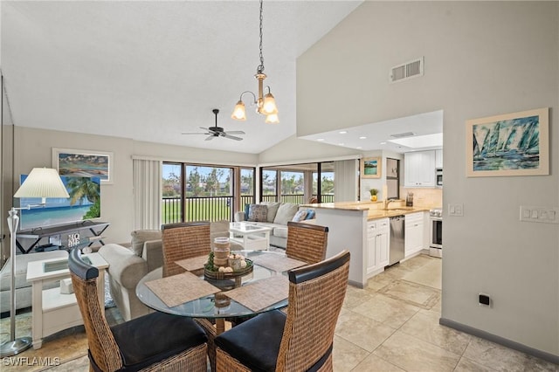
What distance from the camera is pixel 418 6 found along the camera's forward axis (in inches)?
109

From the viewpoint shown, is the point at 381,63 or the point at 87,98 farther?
the point at 87,98

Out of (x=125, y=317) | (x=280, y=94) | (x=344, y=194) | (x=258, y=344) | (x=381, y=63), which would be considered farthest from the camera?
(x=344, y=194)

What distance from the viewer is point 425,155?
5.35 m

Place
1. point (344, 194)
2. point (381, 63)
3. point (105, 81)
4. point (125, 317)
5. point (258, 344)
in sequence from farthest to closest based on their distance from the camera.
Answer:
1. point (344, 194)
2. point (105, 81)
3. point (381, 63)
4. point (125, 317)
5. point (258, 344)

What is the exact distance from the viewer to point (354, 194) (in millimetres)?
6059

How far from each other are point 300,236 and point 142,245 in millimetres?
1559

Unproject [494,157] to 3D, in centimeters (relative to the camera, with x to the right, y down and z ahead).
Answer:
(187, -25, 230)

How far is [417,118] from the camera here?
9.52ft

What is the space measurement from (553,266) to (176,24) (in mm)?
4286

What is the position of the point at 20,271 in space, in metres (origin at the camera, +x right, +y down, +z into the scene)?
(-2.93, 0.97, 3.00)

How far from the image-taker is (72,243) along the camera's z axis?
4250 mm

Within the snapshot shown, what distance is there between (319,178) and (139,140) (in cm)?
442

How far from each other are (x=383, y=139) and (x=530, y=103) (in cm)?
213

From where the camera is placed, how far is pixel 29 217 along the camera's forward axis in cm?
426

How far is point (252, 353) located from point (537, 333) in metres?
2.37

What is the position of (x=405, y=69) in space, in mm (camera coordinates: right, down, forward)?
(1363, -1260, 2863)

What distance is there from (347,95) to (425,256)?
3.52 metres

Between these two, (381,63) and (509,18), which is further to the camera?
(381,63)

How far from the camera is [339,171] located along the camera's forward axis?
251 inches

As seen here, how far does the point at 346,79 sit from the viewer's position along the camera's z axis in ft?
11.3

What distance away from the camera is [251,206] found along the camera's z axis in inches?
269
